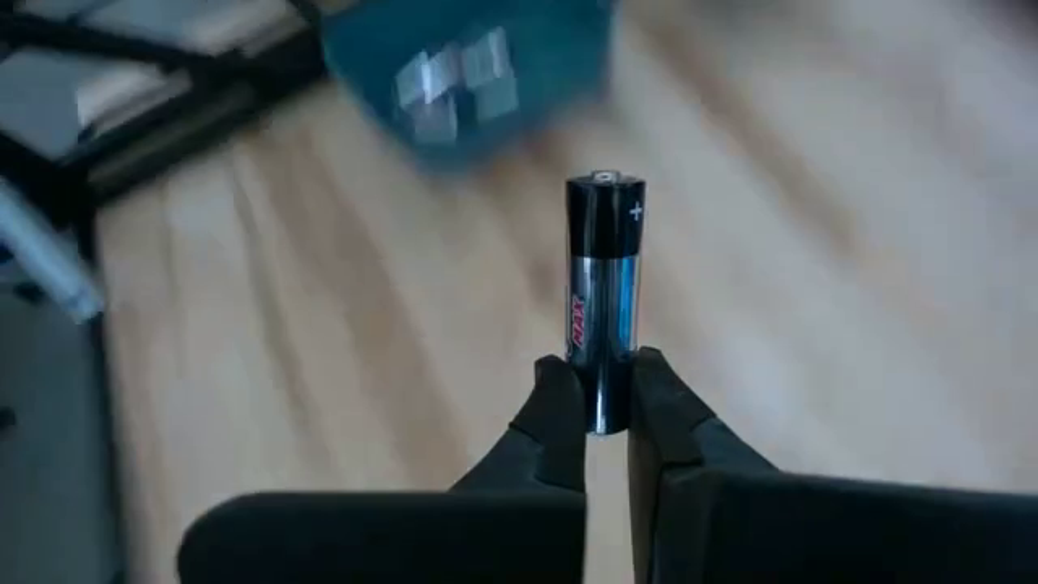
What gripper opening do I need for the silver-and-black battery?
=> A grasp on the silver-and-black battery requires a jaw opening of about 1.3 centimetres.
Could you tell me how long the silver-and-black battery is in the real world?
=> At its longest, the silver-and-black battery measures roughly 4.5 centimetres.
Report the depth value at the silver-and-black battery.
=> The silver-and-black battery has a depth from the camera of 9.3 centimetres.
